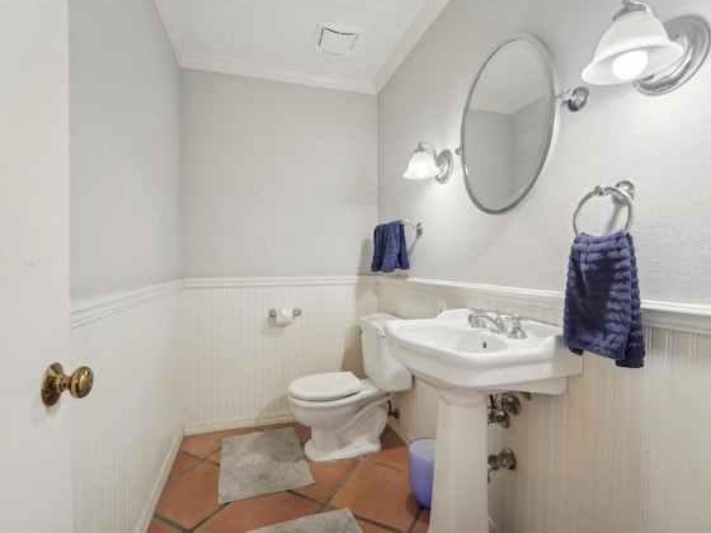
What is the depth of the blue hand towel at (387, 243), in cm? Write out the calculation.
Endpoints: (391, 221), (391, 272)
Physical size: about 30.8 cm
Apparent size = 272 - 221 = 51 px
Focal length: about 340 px
Distance = focal length * physical size / apparent size = 340 * 30.8 / 51 = 205.3 cm
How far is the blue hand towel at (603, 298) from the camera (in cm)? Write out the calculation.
Endpoints: (620, 229), (629, 368)
Physical size: about 33.9 cm
Apparent size = sqrt((629 - 620)^2 + (368 - 229)^2) = 139 px
Distance = focal length * physical size / apparent size = 340 * 33.9 / 139 = 82.9 cm
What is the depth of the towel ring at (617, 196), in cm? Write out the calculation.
Endpoints: (572, 213), (634, 213)
Physical size: about 16.3 cm
Apparent size = 634 - 572 = 62 px
Distance = focal length * physical size / apparent size = 340 * 16.3 / 62 = 89.4 cm
